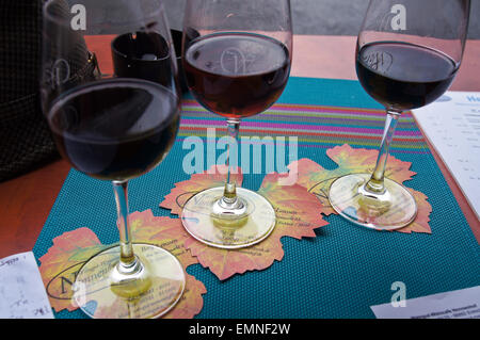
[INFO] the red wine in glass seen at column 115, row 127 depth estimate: 381mm
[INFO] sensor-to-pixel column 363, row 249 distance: 480mm
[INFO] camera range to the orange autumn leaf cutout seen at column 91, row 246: 472mm
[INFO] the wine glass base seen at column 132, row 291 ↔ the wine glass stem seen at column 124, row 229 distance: 41mm
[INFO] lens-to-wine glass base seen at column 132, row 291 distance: 447mm
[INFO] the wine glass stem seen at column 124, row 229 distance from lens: 439mm
